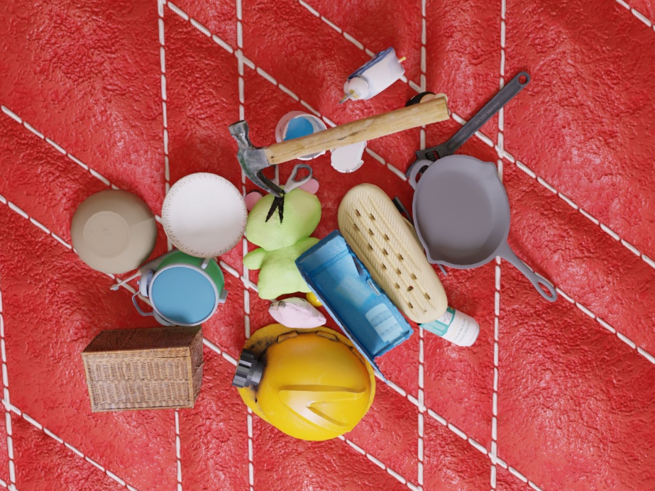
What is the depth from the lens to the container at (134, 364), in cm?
112.9
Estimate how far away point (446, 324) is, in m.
1.110
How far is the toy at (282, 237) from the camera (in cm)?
110.1
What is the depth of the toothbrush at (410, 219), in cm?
114.2
